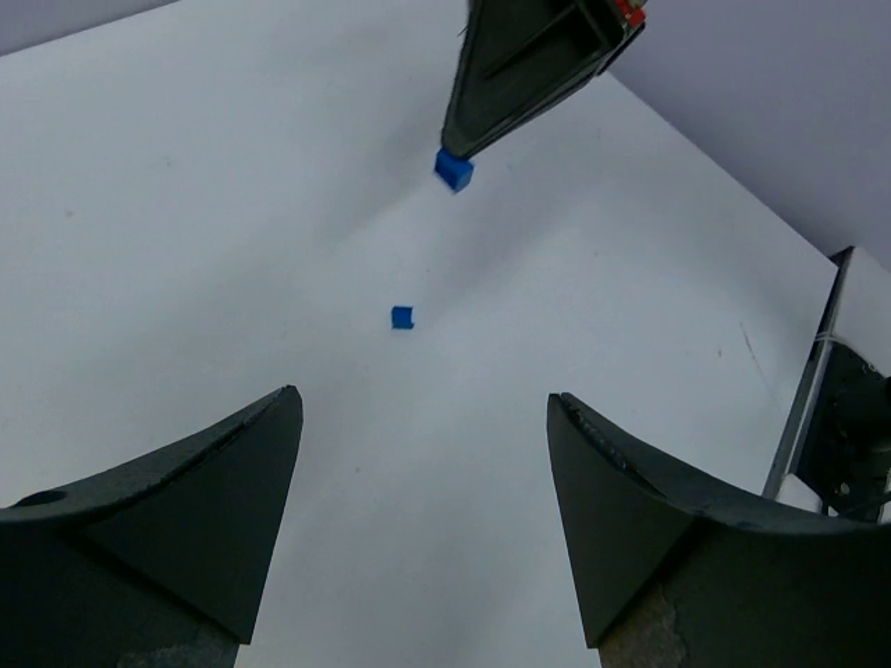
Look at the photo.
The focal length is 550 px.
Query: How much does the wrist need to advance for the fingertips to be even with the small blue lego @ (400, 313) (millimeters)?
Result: The along-axis distance from the fingertips to the small blue lego @ (400, 313) works out to 204 mm.
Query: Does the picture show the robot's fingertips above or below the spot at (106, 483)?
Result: The robot's fingertips appear above the spot at (106, 483) in the picture.
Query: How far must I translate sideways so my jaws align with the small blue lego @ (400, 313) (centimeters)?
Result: I need to move sideways to line up with the small blue lego @ (400, 313), and the move is 3.1 cm to the left.
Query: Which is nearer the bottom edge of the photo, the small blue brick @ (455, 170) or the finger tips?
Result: The finger tips are nearer the bottom of the photo than the small blue brick @ (455, 170).
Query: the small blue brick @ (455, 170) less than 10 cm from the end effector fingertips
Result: No.
